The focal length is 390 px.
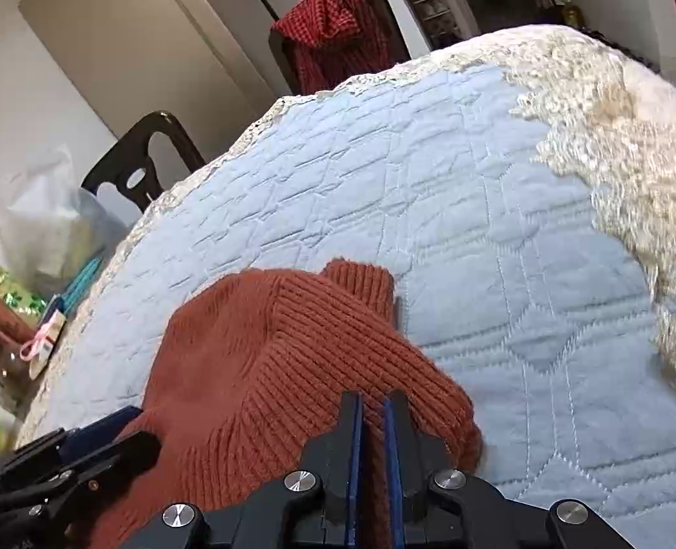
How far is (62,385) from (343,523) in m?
0.467

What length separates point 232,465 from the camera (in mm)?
119

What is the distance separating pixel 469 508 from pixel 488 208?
15.7 centimetres

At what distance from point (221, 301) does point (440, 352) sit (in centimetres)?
12.2

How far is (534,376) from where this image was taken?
118mm

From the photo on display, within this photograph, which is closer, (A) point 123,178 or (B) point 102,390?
(B) point 102,390

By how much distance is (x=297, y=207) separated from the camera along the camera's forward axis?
31.0cm

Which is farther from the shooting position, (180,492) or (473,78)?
(473,78)

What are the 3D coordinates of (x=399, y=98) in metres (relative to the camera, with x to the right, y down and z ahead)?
(0.060, -0.185, 0.376)

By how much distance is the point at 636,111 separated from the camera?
17.8 cm

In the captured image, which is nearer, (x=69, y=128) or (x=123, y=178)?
(x=123, y=178)

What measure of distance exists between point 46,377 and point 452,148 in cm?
62.7

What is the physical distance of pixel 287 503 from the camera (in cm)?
6.9

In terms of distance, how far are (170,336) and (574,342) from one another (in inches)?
8.57

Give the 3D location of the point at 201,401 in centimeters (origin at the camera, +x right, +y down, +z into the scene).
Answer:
(-6.4, 5.7, 16.6)

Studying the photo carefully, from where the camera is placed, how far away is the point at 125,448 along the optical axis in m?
0.145

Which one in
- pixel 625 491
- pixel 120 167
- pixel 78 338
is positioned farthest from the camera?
pixel 120 167

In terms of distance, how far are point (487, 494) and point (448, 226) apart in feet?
0.489

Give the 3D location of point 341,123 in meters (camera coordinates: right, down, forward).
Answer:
(0.002, -0.163, 0.403)

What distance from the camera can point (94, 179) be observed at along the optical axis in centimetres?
90.3

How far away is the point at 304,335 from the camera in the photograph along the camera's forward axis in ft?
0.492

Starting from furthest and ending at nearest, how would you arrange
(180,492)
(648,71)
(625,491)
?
(648,71), (180,492), (625,491)

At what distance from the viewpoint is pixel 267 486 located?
0.075m
